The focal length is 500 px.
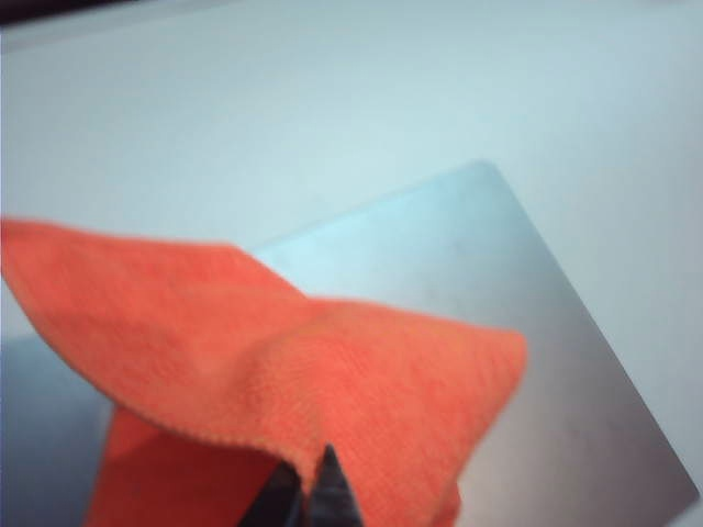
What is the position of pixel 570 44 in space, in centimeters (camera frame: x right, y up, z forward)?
(16.7, 17.5, 39.9)

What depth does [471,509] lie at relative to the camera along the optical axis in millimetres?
243

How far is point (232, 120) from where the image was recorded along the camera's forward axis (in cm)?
31.3

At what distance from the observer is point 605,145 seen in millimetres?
367

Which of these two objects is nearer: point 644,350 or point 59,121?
point 59,121

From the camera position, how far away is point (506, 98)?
365 mm

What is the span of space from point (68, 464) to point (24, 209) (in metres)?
0.14

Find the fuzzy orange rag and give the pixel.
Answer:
[319, 383]

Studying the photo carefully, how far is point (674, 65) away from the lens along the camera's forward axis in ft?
1.36

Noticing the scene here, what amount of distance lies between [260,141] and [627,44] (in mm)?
317

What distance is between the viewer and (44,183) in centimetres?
27.4

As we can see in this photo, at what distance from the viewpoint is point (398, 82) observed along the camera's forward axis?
0.35 metres

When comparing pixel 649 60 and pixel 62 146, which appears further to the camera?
pixel 649 60

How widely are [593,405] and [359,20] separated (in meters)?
0.30

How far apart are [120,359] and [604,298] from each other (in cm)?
29.0

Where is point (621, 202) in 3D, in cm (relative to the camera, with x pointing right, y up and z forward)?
(18.2, 4.4, 35.2)

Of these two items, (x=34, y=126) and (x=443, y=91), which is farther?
(x=443, y=91)

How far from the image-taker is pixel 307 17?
1.170ft
